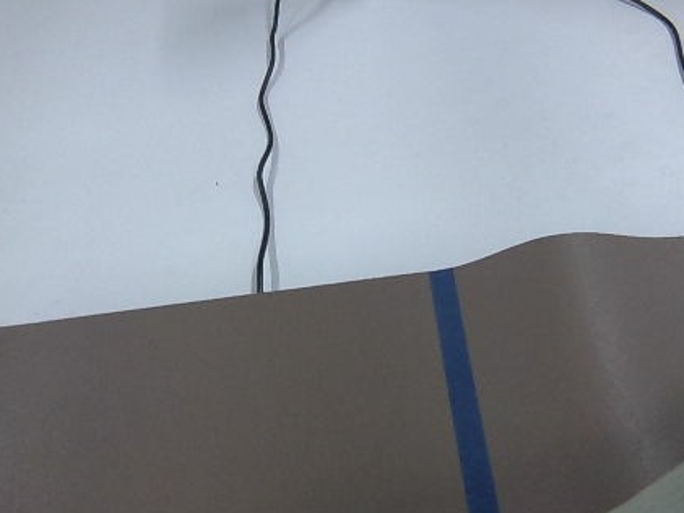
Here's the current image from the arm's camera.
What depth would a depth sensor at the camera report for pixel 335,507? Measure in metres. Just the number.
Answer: 0.250
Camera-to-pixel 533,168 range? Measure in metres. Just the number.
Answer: 0.490
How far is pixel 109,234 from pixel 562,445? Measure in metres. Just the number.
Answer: 0.351
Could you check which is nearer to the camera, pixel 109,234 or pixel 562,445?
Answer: pixel 562,445
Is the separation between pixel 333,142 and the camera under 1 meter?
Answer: Yes.
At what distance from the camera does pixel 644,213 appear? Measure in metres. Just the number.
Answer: 0.451
